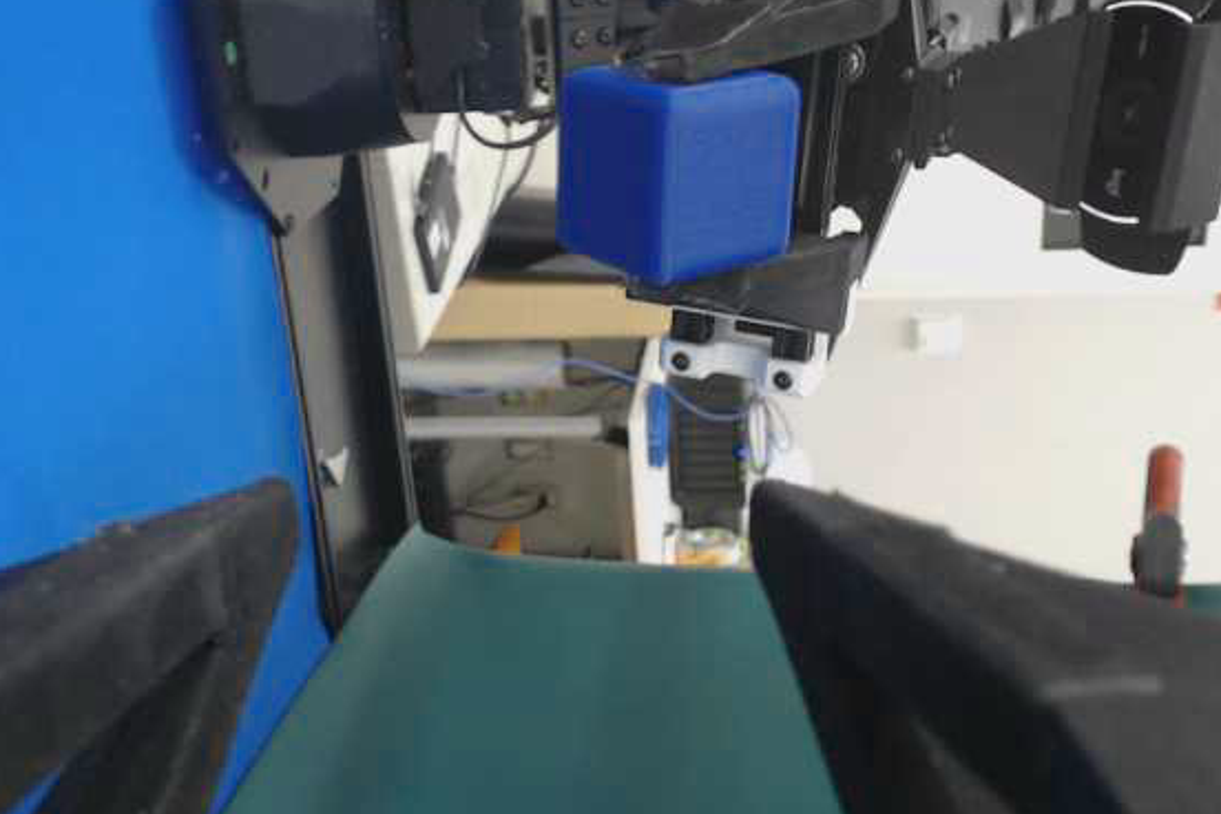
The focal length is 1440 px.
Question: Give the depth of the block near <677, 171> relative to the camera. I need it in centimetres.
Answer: 30.1

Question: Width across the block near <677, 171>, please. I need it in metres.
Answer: 0.052

